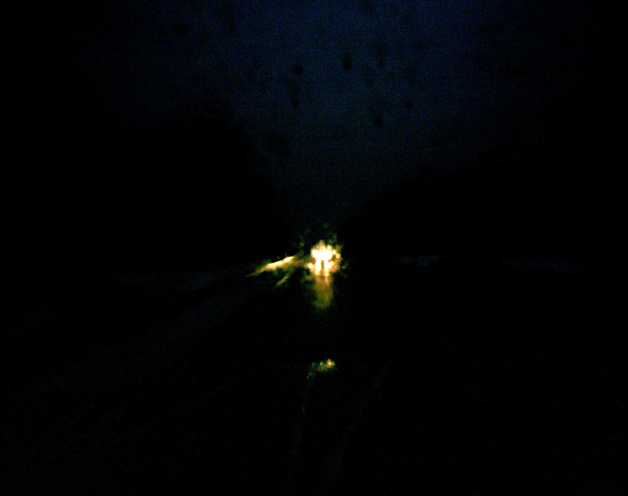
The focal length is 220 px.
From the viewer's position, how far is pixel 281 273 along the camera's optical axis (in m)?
13.6

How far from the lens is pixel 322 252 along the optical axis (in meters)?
32.5

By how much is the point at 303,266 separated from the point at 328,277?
23.6 ft

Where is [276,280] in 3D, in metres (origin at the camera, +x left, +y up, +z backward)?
(1.97, -1.53, -11.18)

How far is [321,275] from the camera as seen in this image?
14496mm

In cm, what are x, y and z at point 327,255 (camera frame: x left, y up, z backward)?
(-174, -79, -3241)

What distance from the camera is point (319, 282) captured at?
11118 mm

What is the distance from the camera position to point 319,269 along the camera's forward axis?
18414 mm

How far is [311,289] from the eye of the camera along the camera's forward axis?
9.42 meters

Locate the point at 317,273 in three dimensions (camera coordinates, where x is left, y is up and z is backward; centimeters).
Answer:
(-15, -162, -1570)

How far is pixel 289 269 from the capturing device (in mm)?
16982

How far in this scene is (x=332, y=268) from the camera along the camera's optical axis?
63.0ft

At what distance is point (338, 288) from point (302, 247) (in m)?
51.3

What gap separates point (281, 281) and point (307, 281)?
1434 mm

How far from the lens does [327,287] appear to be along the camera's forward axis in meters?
9.63
